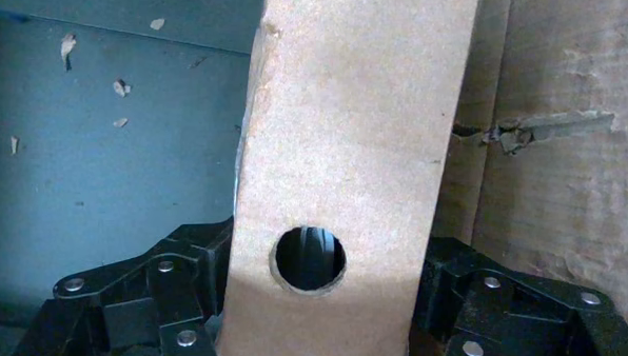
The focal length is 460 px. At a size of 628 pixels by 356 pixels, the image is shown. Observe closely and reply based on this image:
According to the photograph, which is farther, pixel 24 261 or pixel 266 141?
pixel 24 261

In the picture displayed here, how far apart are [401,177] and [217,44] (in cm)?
14.2

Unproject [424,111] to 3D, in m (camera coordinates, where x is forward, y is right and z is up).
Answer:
(0.120, 0.028, 0.017)

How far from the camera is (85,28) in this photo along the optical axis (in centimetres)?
22.0

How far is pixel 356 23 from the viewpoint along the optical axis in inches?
4.63

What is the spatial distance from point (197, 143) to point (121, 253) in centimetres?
7.3

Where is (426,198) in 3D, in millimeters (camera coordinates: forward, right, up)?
(122, 29, -5)

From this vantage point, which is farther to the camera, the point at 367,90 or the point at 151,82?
the point at 151,82

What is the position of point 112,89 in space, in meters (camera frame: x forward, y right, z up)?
(0.226, -0.102, 0.045)

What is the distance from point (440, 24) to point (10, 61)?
0.688 ft

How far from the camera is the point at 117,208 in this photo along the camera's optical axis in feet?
0.77

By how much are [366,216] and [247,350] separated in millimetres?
49

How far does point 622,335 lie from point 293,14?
102 millimetres

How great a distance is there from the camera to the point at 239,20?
0.740 feet

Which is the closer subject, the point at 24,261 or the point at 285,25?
the point at 285,25

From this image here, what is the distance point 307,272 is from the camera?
0.421 feet

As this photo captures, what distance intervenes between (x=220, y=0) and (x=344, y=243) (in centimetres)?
15.3

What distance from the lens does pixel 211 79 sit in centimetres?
23.2

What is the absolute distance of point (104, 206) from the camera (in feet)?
0.77

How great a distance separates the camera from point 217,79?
23.2 cm

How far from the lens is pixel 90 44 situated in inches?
8.70
